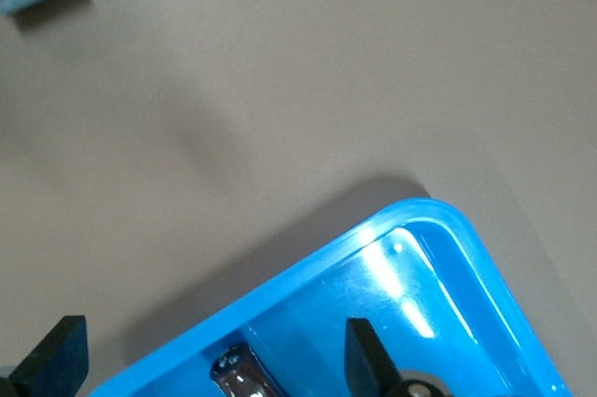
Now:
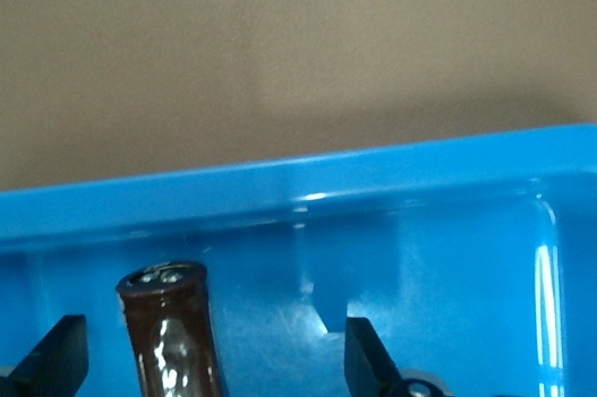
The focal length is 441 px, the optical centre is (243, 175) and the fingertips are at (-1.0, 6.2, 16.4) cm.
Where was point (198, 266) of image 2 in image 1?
[243, 344]
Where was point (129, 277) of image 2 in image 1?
[213, 368]
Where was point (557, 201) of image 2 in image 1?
[419, 232]
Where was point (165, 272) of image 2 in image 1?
[229, 356]
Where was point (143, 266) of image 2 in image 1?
[216, 357]
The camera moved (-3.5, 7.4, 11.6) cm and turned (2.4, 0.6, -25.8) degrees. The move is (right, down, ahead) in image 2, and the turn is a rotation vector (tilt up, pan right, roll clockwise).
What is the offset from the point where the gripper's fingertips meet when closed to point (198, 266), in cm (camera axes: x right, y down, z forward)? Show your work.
In image 1: (243, 344)
Lens distortion: small
With the camera's turn undone = (243, 344) rotated by (-2.4, -0.6, 25.8) degrees = (160, 347)
Parallax in y = 347 − 266 = 81 px
Pixels from centre = 347 − 175 = 172 px
Depth = (focal length × move down − pixels from centre × move ahead) / parallax = (441 × 7.4 − 172 × 11.6) / 81 = (3263.4 − 1995.2) / 81 = 1268.2 / 81 = 15.7 cm
Right of the camera = (x − centre x) × depth / focal length = (198 − 243) × 15.7 / 441 = -1.6 cm
Down from the camera = (y − centre y) × depth / focal length = (266 − 175) × 15.7 / 441 = 3.2 cm
From the fingertips = (right, down, depth) − fingertips = (-1.6, 3.2, 15.7) − (-1.0, 6.2, 16.4) = (-0.6, -3.0, -0.7) cm
Between the fingers? no
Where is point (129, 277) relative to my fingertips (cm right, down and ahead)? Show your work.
In image 1: (213, 368)
Lens distortion: small
With the camera's turn undone = (213, 368) rotated by (-2.4, -0.6, 25.8) degrees = (121, 356)
Parallax in y = 356 − 277 = 79 px
Pixels from centre = 356 − 175 = 181 px
Depth = (focal length × move down − pixels from centre × move ahead) / parallax = (441 × 7.4 − 181 × 11.6) / 79 = (3263.4 − 2099.6) / 79 = 1163.8 / 79 = 14.7 cm
Right of the camera = (x − centre x) × depth / focal length = (129 − 243) × 14.7 / 441 = -3.8 cm
Down from the camera = (y − centre y) × depth / focal length = (277 − 175) × 14.7 / 441 = 3.4 cm
From the fingertips = (right, down, depth) − fingertips = (-3.8, 3.4, 14.7) − (-1.0, 6.2, 16.4) = (-2.8, -2.8, -1.7) cm
Between the fingers? no
